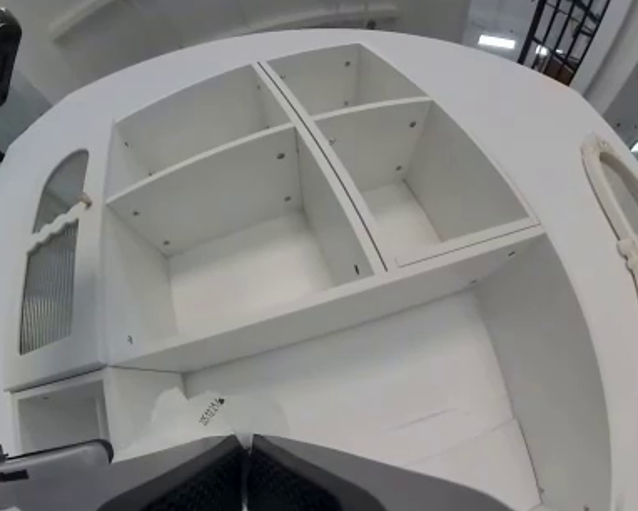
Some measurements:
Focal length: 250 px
Query: Looking at this photo, what's the depth of the surface at (441, 431) (mm)? Answer in JSON.
Result: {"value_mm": 436}
Query: Work out how far the surface at (281, 388) is from the camera's viewpoint. [mm] Answer in JSON.
Result: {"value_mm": 457}
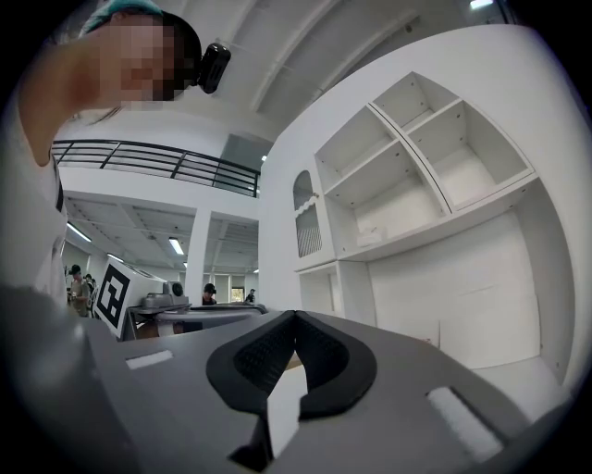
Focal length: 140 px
Query: Looking at this photo, what's the depth of the surface at (188, 261) (mm)? Answer in JSON.
Result: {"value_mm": 1472}
Query: Work out how far the surface at (370, 268) is from the camera's viewpoint. [mm] Answer in JSON.
Result: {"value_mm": 636}
